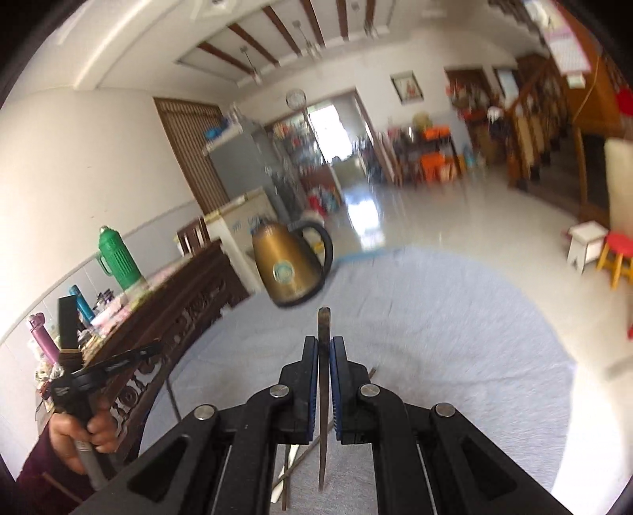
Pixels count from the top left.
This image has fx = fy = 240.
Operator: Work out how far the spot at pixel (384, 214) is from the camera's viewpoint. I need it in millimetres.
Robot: 2919 mm
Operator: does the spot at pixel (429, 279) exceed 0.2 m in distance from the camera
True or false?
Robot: True
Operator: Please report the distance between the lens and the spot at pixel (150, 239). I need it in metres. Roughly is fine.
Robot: 1.64 m
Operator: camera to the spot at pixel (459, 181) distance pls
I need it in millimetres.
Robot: 3097 mm
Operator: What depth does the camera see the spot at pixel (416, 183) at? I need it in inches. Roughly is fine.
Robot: 146 in
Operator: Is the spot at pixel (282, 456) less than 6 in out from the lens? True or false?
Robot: False
